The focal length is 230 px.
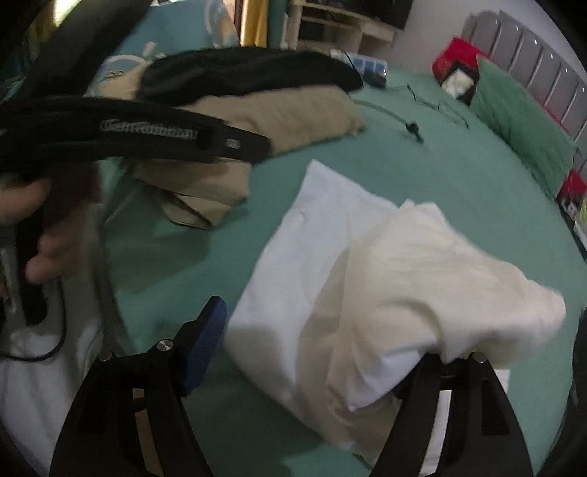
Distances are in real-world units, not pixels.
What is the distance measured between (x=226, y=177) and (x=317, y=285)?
0.12m

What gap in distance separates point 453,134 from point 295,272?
0.56 meters

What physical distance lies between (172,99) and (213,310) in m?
0.20

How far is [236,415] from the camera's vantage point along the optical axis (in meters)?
0.12

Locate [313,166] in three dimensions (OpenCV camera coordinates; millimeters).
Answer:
(25, -87, 245)

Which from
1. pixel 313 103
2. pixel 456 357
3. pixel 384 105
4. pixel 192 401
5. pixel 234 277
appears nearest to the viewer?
pixel 456 357

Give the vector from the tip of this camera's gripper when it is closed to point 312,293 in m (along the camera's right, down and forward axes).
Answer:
(0.015, 0.001, 0.036)

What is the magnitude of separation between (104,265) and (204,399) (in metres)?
0.15

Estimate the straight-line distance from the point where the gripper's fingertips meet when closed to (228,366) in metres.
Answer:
0.07

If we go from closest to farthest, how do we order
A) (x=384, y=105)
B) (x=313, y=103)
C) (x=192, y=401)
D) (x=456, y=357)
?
(x=456, y=357)
(x=192, y=401)
(x=313, y=103)
(x=384, y=105)

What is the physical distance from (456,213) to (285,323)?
0.27 metres

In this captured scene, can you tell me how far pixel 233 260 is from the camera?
0.593 ft

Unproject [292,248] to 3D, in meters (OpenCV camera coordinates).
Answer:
(0.001, 0.004, 0.181)

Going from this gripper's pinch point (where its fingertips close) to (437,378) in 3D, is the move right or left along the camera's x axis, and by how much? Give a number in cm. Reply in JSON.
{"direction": "right", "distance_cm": 5.0}

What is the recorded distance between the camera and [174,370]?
2.58 inches

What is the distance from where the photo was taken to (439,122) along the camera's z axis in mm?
440

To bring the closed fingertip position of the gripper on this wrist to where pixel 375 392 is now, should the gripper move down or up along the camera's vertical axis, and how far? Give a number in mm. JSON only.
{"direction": "down", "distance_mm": 23}

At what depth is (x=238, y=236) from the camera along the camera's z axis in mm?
193

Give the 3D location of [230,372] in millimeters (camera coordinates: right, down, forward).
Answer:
(-42, 90, 134)

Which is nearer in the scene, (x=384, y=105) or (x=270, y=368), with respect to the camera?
(x=270, y=368)

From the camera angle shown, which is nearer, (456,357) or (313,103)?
(456,357)

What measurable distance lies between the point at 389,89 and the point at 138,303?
725mm

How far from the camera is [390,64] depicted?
1296mm

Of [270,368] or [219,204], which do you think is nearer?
[270,368]

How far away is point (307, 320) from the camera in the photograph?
0.15 metres

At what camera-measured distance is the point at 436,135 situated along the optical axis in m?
0.38

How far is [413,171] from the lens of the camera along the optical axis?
282 millimetres
